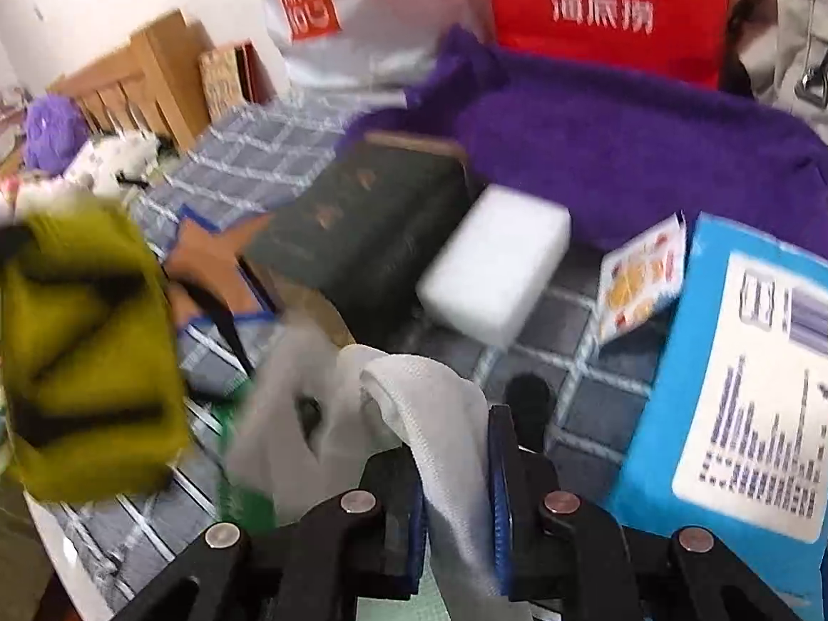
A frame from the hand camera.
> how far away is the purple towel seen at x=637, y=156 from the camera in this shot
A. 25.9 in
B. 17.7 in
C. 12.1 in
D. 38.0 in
C
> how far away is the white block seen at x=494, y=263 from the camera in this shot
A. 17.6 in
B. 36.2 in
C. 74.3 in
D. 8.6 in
D
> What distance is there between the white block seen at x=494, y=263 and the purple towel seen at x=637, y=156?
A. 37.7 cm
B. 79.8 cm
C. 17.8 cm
C
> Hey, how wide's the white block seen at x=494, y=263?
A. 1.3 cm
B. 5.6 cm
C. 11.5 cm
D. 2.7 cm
B
